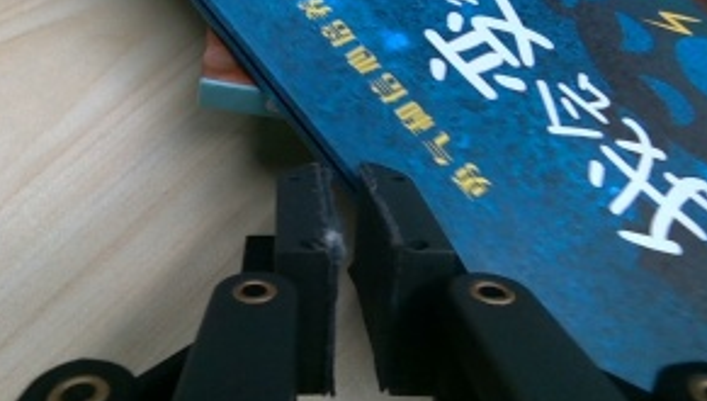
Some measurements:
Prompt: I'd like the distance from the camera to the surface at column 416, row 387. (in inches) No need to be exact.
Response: Somewhere near 3 in.

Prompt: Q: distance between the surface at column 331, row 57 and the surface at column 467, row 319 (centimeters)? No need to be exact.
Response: Just about 7 cm.

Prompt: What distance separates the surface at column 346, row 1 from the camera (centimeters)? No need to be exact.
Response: It's about 14 cm away.

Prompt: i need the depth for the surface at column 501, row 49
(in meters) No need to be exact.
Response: Roughly 0.14 m from the viewpoint.

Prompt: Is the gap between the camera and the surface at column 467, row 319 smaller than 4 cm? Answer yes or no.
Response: No

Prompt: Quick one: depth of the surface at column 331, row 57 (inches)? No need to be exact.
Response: 5 in.

